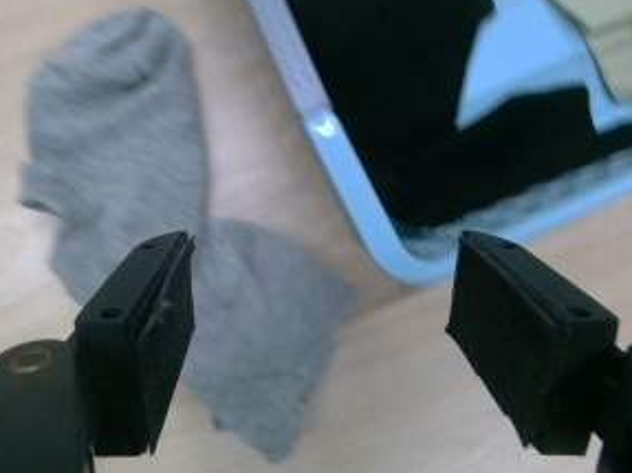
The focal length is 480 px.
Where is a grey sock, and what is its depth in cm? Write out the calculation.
Pixel: (142, 179)
Endpoints: (52, 53), (299, 425)
Apparent span = sqrt((299 - 52)**2 + (425 - 53)**2) = 447 px
True span ~ 21.6 cm
Distance from the camera = focal length * true span / apparent span = 480 * 21.6 / 447 = 23.2 cm
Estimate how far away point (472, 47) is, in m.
0.24
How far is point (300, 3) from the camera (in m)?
0.22
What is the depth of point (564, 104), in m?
0.24
